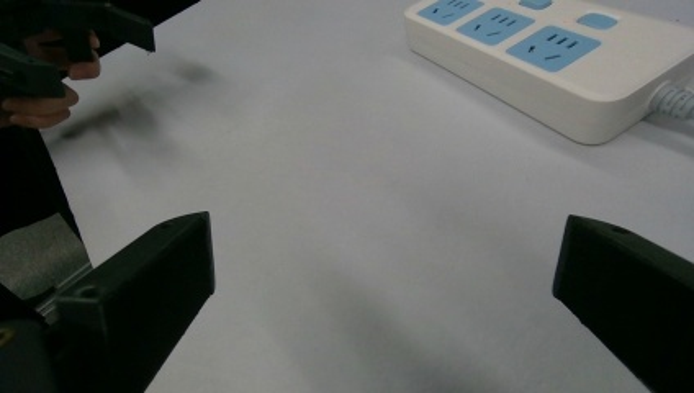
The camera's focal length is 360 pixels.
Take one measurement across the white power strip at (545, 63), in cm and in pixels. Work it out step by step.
Actual size ≈ 15.7 cm
Edge pixels: (406, 31), (657, 90)
Size in pixels = sqrt((657 - 406)^2 + (90 - 31)^2) = 258 px
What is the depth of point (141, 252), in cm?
7.1
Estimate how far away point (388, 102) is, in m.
0.25
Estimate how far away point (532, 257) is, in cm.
15.2
